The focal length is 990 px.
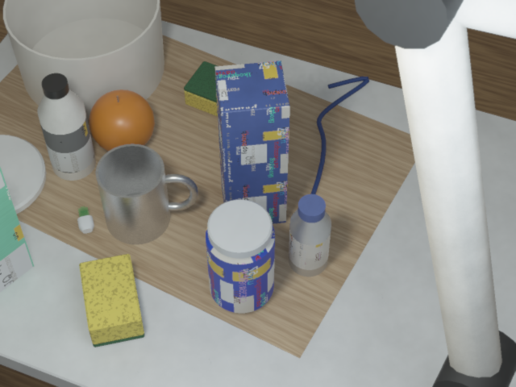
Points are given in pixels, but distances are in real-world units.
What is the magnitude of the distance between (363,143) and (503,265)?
24.1 cm

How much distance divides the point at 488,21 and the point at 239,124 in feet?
1.584

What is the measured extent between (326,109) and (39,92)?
37.6cm

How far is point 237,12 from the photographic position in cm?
251.1

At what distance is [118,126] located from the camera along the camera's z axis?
3.968 feet

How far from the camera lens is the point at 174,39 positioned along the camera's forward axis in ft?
4.561

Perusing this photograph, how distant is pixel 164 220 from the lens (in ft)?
3.870

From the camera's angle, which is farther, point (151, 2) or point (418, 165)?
point (151, 2)

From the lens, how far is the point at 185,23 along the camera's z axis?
2.487m

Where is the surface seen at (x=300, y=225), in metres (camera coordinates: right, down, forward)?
(0.047, 0.035, 1.090)

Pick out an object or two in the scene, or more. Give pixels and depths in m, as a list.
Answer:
- box [254, 135]: 1.061 m

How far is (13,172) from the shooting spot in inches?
48.47

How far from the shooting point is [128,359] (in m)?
1.091

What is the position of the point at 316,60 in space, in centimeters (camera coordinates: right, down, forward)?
(14.3, -32.3, 240.8)

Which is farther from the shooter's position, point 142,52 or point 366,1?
point 142,52

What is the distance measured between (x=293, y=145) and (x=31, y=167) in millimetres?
334

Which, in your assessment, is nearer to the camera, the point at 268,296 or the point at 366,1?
the point at 366,1

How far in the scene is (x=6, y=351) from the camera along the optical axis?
3.599 ft
